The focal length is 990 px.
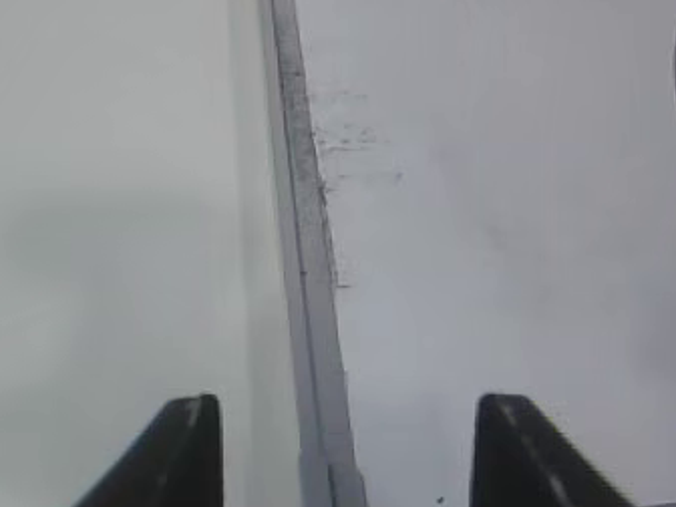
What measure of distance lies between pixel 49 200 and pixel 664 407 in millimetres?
251

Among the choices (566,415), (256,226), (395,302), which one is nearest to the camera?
(566,415)

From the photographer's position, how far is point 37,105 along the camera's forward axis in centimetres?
44.2

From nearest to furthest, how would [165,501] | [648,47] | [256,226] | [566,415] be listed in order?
1. [165,501]
2. [566,415]
3. [256,226]
4. [648,47]

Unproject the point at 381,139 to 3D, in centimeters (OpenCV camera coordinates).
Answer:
(1.8, -4.8, 41.5)

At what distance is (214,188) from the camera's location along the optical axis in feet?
1.34

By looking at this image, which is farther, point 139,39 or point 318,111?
point 139,39

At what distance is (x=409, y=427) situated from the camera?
337 mm

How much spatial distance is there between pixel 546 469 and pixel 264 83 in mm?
364

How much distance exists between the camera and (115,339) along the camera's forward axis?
36.8 centimetres

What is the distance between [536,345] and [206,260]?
0.427ft

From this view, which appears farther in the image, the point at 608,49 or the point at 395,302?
the point at 608,49

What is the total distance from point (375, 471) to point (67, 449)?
106mm

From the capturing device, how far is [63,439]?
0.34m

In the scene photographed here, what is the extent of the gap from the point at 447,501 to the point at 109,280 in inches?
6.09

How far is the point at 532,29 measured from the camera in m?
0.45

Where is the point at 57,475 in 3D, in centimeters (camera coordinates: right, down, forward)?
(-9.5, 7.5, 33.8)

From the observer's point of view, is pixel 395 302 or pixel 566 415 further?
pixel 395 302

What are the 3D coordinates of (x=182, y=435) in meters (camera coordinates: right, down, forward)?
(-0.016, 0.019, 0.104)

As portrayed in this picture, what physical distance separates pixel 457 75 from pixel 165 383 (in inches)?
7.35

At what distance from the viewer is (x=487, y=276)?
37.2 cm

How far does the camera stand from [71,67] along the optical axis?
0.46m

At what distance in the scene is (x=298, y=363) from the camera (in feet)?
1.16
